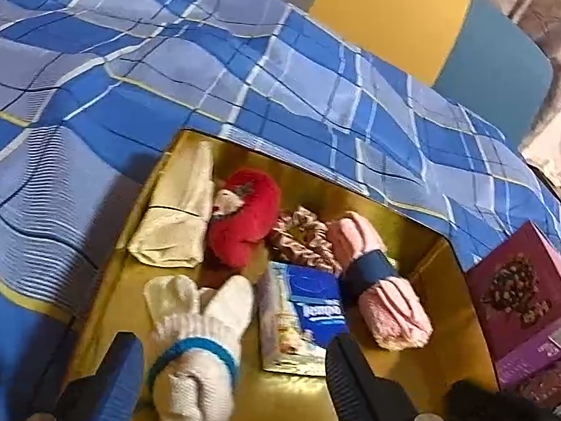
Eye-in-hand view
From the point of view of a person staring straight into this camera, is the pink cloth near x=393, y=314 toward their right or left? Left
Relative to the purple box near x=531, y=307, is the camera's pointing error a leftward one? Yes
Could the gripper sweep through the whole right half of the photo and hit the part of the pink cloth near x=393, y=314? Yes
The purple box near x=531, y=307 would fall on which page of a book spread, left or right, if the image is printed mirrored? Left
